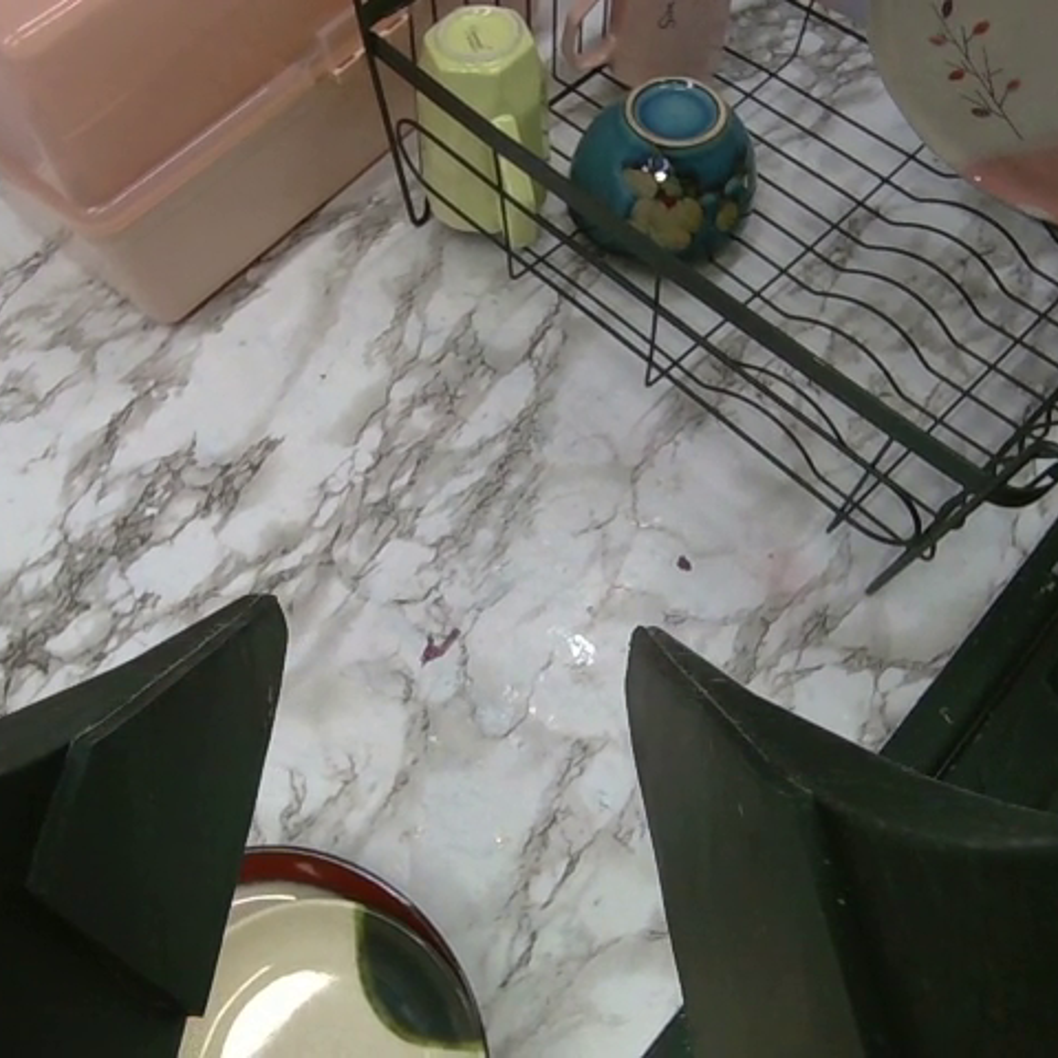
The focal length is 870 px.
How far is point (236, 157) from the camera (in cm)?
51.5
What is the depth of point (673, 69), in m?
0.59
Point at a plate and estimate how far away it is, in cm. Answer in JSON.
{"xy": [1037, 98], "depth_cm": 44.3}
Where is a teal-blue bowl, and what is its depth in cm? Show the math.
Position in the image: (664, 155)
Edge pixels: (608, 108), (746, 214)
Apparent size = √((746 − 608)² + (214 − 108)²) = 174 px
Real size ≈ 10.6 cm
Depth = focal length × real size ÷ apparent size = 870 × 10.6 ÷ 174 = 53.0 cm
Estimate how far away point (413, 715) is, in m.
0.47
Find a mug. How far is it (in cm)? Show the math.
Position in the image: (660, 38)
Edge pixels: (563, 42), (724, 42)
Apparent size = 724 − 563 = 161 px
Real size ≈ 11.1 cm
Depth = focal length × real size ÷ apparent size = 870 × 11.1 ÷ 161 = 60.0 cm
